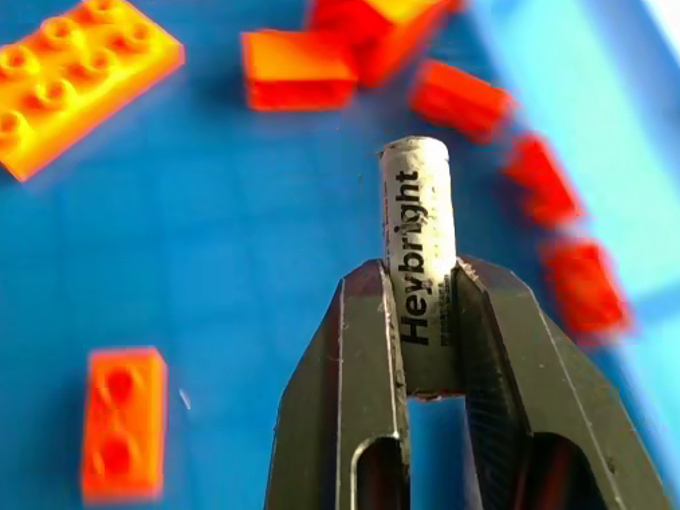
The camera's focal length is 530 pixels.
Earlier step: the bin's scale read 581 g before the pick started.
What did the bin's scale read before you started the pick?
581 g
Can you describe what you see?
My dark gripper jaws are holding a small, worn, silvery cylinder labelled Heybright above a blue surface with red, orange and yellow toy bricks scattered around.
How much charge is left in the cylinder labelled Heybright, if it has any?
I can't tell from a photo whether it holds any charge.
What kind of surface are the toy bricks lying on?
They are lying on a blue surface.
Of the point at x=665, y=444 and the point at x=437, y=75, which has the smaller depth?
the point at x=665, y=444
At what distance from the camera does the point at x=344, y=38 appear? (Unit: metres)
0.168 m
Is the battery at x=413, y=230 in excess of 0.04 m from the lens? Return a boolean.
true
